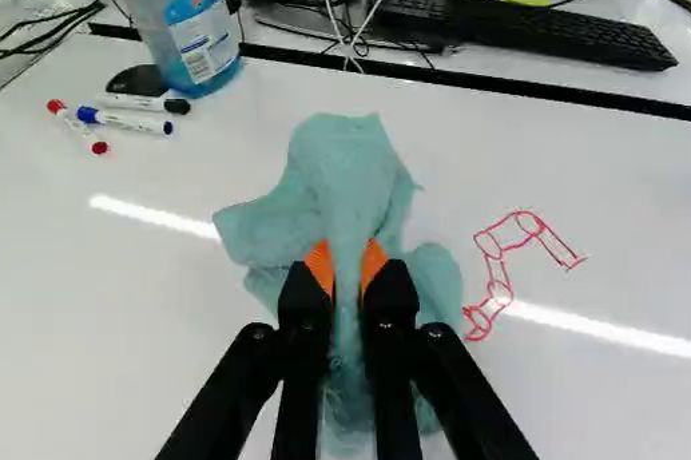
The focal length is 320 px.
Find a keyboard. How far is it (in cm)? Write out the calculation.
Position in the image: (460, 18)
Endpoints: (380, 7), (670, 53)
Span in pixels = √((670 - 380)² + (53 - 7)²) = 294 px
Real span ≈ 42.5 cm
Depth = focal length × real span / span in pixels = 320 × 42.5 / 294 = 46.3 cm
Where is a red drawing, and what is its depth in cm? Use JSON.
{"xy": [520, 227], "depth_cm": 31.3}
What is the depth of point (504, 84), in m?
0.446
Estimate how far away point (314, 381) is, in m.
0.108
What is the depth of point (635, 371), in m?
0.239
